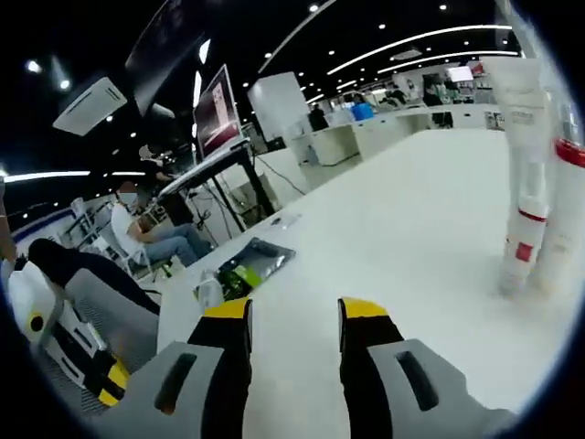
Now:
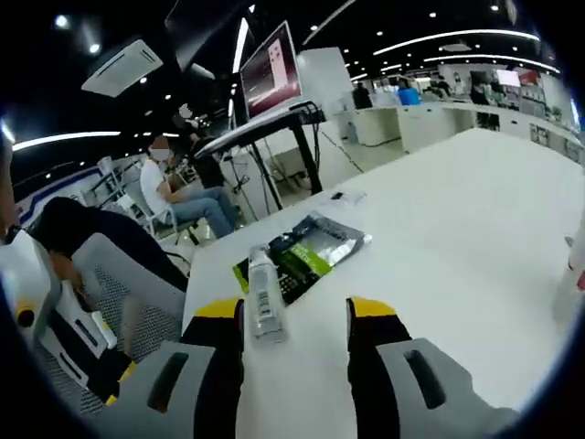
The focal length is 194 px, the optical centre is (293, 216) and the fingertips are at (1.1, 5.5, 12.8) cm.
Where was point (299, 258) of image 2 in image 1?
[239, 276]
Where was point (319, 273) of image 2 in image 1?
[253, 286]
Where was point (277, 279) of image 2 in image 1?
[222, 295]
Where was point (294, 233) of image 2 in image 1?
[238, 257]
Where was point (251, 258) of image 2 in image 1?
[202, 279]
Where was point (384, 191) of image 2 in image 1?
[317, 211]
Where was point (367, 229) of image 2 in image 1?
[298, 245]
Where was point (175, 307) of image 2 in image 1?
[151, 329]
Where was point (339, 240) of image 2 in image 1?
[271, 259]
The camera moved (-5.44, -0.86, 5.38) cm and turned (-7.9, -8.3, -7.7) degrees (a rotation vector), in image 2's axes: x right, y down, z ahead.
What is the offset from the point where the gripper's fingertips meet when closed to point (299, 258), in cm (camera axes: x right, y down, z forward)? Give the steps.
In image 1: (239, 276)
Lens distortion: too large to triangulate
Depth by eye ≈ 23.2 cm
Right of the camera ≈ 0.7 cm
Down from the camera ≈ 5.2 cm
Offset = (right, down, depth) - fingertips = (0.7, 5.2, 23.2) - (1.1, 5.5, 12.8) = (-0.4, -0.3, 10.4) cm
Is that point where the fingertips would close? no
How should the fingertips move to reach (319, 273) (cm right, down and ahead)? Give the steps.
In image 1: (253, 286)
Lens distortion: too large to triangulate
Depth by eye ≈ 20.1 cm
Right of the camera ≈ 2.7 cm
Down from the camera ≈ 6.2 cm
Offset = (right, down, depth) - fingertips = (2.7, 6.2, 20.1) - (1.1, 5.5, 12.8) = (1.6, 0.7, 7.3) cm
Is that point where the fingertips would close? no
